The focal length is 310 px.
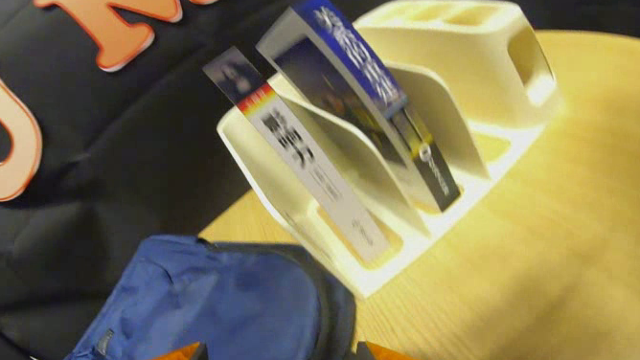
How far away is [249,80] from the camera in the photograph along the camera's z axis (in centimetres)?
22.3

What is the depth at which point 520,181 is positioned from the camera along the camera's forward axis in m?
0.253

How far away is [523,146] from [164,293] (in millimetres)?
472

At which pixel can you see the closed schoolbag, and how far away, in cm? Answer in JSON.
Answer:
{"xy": [227, 337], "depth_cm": 23.4}

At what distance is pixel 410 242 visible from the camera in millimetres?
284

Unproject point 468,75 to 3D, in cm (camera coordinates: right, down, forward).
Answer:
(17.4, -13.8, 30.7)

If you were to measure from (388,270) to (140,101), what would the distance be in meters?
0.543

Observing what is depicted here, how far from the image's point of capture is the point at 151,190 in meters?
0.588

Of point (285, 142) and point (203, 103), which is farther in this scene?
point (203, 103)

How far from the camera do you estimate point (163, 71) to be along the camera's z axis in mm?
501

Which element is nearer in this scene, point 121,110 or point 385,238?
point 385,238

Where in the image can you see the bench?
[572, 259]

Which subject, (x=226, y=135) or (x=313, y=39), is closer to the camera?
(x=313, y=39)

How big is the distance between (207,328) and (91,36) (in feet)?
1.940

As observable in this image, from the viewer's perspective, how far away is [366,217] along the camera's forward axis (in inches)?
11.20

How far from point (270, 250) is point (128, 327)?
0.235m

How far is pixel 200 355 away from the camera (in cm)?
11.7

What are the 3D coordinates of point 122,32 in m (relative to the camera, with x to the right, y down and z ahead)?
(-0.347, -0.328, 0.421)

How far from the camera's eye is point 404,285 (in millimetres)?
249
